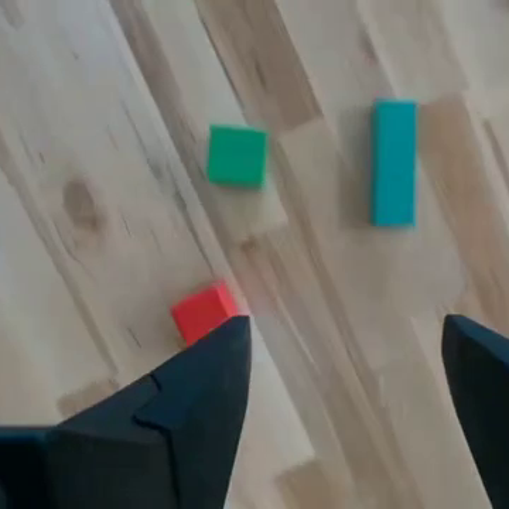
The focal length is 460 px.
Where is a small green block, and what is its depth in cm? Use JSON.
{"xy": [238, 143], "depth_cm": 24.4}
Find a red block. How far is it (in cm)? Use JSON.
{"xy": [207, 308], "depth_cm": 25.2}
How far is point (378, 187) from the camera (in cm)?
26.7
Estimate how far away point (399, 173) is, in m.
0.268
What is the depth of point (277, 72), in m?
0.270
